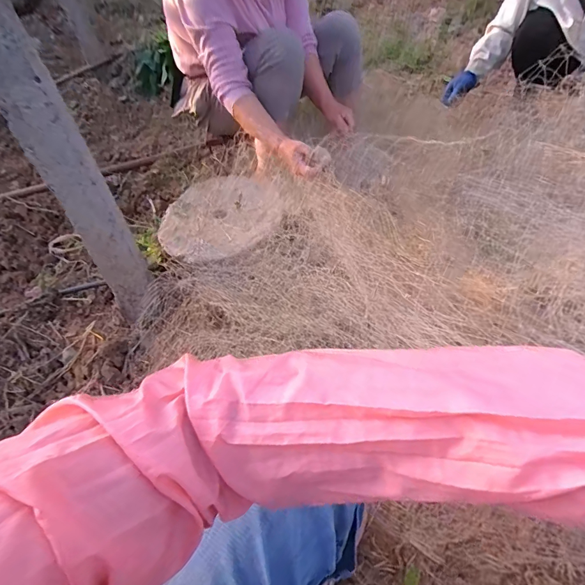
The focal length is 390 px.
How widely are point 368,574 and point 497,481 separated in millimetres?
652

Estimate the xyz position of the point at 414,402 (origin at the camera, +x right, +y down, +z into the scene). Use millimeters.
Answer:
(56, 51, 178)

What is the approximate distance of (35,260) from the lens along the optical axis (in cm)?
121.6

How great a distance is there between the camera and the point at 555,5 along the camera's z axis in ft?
4.141

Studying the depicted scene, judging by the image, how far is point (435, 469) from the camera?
17.8 cm

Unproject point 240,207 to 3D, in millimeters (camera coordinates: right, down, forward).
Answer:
(-143, -233, 1070)

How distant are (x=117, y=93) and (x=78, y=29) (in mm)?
386

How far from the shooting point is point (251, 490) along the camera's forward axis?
0.206 m

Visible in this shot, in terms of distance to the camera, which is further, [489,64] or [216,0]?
[489,64]

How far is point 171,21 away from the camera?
3.464 feet

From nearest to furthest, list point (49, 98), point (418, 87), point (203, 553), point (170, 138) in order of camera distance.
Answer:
1. point (203, 553)
2. point (49, 98)
3. point (170, 138)
4. point (418, 87)

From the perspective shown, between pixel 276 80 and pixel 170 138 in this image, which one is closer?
pixel 276 80

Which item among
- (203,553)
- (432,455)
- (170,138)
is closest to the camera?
(432,455)

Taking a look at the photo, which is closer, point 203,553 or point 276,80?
point 203,553

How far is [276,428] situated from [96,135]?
204.0 centimetres

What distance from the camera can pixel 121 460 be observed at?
17.9 centimetres

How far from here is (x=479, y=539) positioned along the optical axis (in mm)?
678

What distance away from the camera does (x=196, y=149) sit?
5.509 ft

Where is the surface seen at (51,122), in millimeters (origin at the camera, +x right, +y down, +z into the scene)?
(-441, -311, 710)

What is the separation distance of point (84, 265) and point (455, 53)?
214.2 cm

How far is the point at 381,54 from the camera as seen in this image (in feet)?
7.646

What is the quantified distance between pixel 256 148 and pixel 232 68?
205 mm

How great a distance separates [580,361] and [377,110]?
6.530 feet
